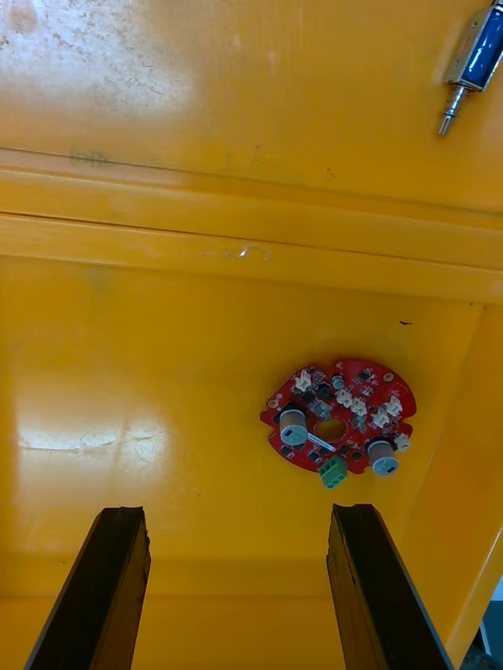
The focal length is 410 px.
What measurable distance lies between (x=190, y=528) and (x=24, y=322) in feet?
0.59

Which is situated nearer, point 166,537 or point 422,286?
point 422,286

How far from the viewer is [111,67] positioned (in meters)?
0.19

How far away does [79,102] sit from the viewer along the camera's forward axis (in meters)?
0.19

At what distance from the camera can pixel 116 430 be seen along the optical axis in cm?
25.7

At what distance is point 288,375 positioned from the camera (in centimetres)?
25.0

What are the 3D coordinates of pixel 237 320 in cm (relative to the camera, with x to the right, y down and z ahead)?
(-0.3, -0.2, 23.5)

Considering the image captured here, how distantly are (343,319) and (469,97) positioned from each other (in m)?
0.13

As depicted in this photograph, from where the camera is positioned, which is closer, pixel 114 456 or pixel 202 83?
pixel 202 83

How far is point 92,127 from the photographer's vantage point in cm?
19.4

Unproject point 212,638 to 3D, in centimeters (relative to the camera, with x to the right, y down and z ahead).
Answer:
(-2.2, 23.1, 30.0)

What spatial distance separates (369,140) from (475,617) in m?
0.29

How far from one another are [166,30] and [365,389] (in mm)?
209

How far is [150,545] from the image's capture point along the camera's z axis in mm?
292

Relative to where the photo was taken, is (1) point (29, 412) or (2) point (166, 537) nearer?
(1) point (29, 412)

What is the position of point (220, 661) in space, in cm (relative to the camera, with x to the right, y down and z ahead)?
(-1.5, 24.0, 29.0)

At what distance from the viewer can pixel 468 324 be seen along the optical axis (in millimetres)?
247

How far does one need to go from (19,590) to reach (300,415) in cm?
25.2

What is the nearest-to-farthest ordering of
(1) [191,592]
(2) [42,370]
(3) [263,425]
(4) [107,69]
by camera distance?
(4) [107,69] < (2) [42,370] < (3) [263,425] < (1) [191,592]

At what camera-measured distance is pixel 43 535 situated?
0.933 ft

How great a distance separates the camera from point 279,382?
25.2 cm

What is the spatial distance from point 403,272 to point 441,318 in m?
0.10

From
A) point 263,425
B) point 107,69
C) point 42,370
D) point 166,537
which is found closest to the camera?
point 107,69
